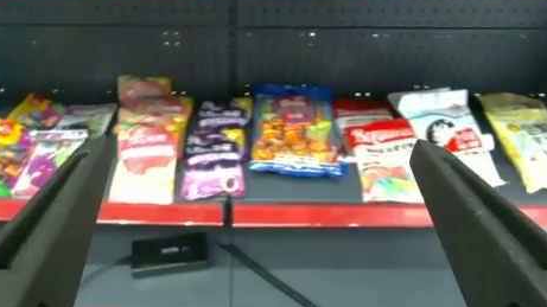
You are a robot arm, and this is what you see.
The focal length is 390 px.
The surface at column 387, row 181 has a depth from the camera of 27.8 inches.
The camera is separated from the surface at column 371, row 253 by 42.0 inches.
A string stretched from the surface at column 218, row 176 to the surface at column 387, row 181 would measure 11.7 inches.
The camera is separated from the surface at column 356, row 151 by 28.8 inches.
